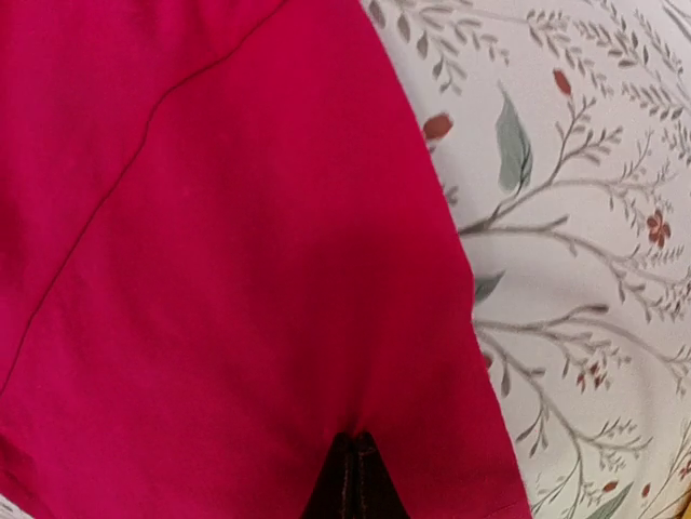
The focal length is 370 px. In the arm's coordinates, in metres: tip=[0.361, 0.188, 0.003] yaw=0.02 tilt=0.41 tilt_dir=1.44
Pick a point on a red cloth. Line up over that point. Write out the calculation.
Red cloth: at (235, 283)
Spot straight below the gripper: (352, 445)
Gap right in the image: about -0.029 m
Gap up in the image: about 0.046 m
Image right, in the arm's axes = (cos(yaw), sin(yaw)) = (cos(0.02), sin(0.02)) = (1.000, 0.020)
Image up, in the arm's axes = (-sin(yaw), cos(yaw)) = (-0.020, 1.000)
Move = gap right * image right + gap up * image up = -0.029 * (1.000, 0.020) + 0.046 * (-0.020, 1.000) = (-0.030, 0.045) m
Goal = tip + move = (0.361, 0.188) + (-0.030, 0.045) = (0.331, 0.233) m
Distance to move = sqrt((-0.030)^2 + 0.045^2) = 0.054 m
Lined up before moving (within 0.02 m)? 0.054 >= 0.02, so no
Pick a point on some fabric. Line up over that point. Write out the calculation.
Fabric: at (553, 103)
Spot straight below the gripper: (352, 445)
Gap right in the image: about 0.064 m
Gap up in the image: about 0.097 m
Image right, in the arm's axes = (cos(yaw), sin(yaw)) = (cos(0.02), sin(0.02)) = (1.000, 0.020)
Image up, in the arm's axes = (-sin(yaw), cos(yaw)) = (-0.020, 1.000)
Move = gap right * image right + gap up * image up = 0.064 * (1.000, 0.020) + 0.097 * (-0.020, 1.000) = (0.062, 0.098) m
Goal = tip + move = (0.361, 0.188) + (0.062, 0.098) = (0.423, 0.286) m
Distance to move = sqrt(0.062^2 + 0.098^2) = 0.116 m
Lined up before moving (within 0.02 m)? 0.116 >= 0.02, so no
